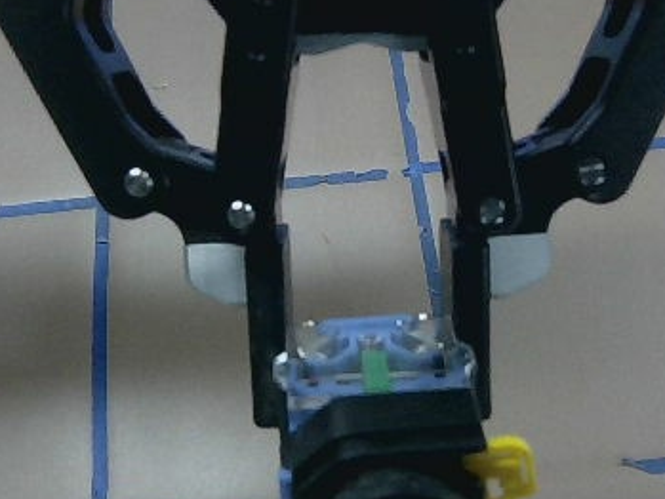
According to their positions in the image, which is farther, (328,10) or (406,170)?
(406,170)

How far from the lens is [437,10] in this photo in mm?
153

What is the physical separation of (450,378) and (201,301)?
0.485m

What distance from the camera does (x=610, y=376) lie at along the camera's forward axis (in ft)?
1.965

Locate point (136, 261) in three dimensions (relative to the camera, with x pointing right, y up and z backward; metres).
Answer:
(-0.143, -0.009, -0.654)

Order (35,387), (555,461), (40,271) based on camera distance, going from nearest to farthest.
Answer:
1. (555,461)
2. (35,387)
3. (40,271)

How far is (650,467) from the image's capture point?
22.48 inches

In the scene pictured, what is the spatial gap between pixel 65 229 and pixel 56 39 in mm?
534

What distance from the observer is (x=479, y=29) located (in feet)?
0.503

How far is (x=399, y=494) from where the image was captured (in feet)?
0.454

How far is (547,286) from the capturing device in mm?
630

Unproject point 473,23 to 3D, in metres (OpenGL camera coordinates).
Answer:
(0.025, 0.039, -0.153)

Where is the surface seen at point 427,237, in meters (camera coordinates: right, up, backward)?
(0.070, 0.009, -0.653)

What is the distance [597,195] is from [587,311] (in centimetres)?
47.3

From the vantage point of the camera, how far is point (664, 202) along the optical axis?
656 millimetres

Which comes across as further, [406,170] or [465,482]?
[406,170]

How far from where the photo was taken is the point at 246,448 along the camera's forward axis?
1.932 feet

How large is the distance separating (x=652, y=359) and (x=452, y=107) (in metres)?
0.496

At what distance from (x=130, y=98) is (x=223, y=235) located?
31 millimetres

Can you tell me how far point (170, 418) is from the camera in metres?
0.601

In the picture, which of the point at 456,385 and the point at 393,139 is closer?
the point at 456,385

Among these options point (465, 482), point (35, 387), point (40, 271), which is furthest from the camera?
point (40, 271)

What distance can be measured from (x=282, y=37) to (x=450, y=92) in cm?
3.1
